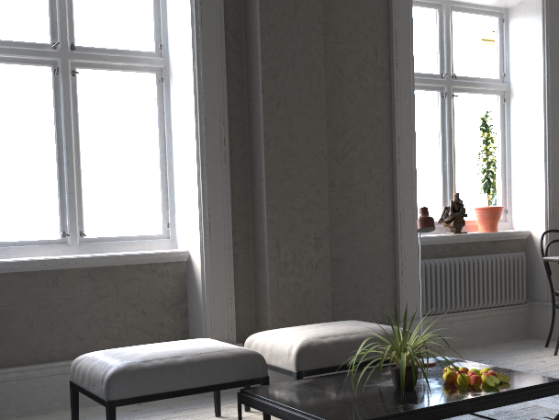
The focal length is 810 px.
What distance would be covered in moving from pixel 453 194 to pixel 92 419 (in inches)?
136

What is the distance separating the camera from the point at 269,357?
431cm

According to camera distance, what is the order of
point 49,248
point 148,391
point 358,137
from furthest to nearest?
1. point 358,137
2. point 49,248
3. point 148,391

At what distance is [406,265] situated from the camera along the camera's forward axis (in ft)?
19.1

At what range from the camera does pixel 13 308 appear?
15.3 ft

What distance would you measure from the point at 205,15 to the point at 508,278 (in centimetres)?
324

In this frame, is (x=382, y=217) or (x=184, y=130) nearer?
(x=184, y=130)

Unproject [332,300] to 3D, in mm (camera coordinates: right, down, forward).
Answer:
(364, 615, 5520)

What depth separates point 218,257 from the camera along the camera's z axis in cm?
506

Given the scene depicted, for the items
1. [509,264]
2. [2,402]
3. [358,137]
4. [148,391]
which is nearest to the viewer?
[148,391]

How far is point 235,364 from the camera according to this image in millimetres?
3904

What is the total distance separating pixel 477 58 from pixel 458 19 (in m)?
0.62

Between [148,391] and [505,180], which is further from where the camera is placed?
[505,180]

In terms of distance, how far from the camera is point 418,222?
4120 millimetres

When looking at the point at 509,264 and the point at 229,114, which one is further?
the point at 509,264

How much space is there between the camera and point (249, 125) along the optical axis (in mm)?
5192

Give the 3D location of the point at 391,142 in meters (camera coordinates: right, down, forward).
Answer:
(0.80, -0.47, 5.80)

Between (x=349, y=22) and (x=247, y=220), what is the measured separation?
1.56 m

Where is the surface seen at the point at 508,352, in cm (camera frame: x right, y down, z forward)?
(174, 108, 609)

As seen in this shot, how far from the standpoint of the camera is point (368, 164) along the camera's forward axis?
569 cm

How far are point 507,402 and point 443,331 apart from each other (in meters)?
2.73

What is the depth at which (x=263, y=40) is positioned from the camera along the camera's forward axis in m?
5.05

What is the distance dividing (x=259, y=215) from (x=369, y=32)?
159 cm
